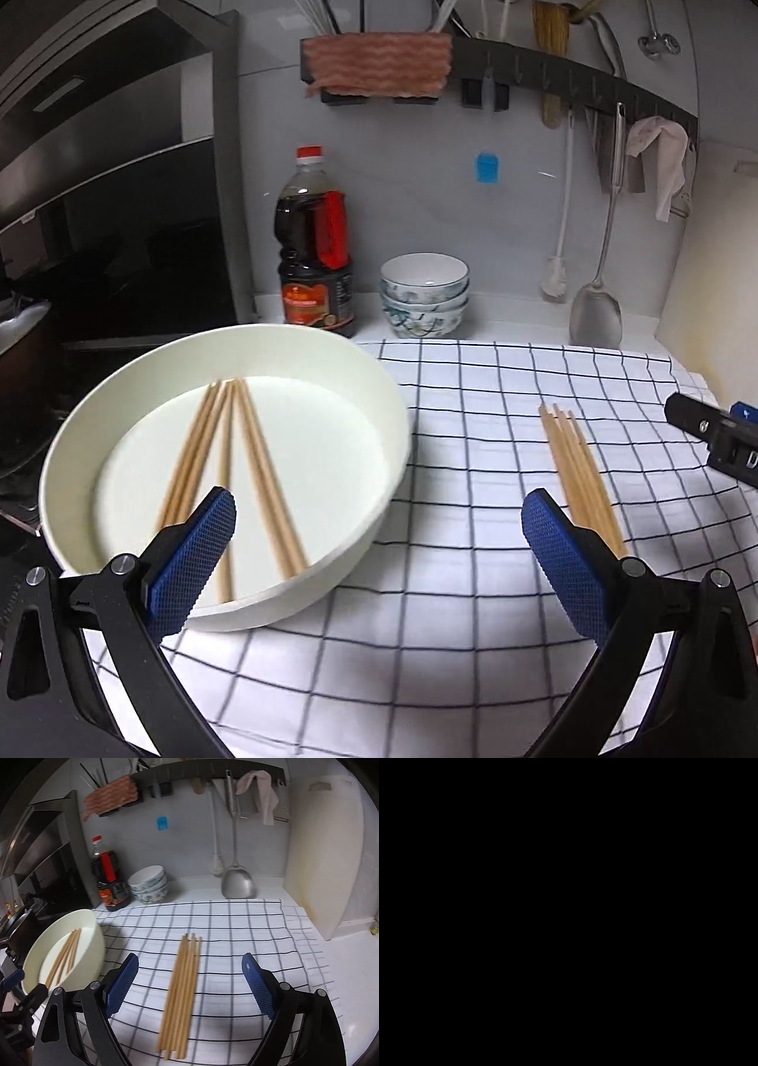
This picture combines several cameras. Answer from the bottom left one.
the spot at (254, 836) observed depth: 36.2 centimetres
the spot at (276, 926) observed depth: 29.7 centimetres
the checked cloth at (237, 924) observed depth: 32.1 centimetres
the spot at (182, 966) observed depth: 25.2 centimetres
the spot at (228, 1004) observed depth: 18.8 centimetres
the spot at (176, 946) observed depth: 29.8 centimetres
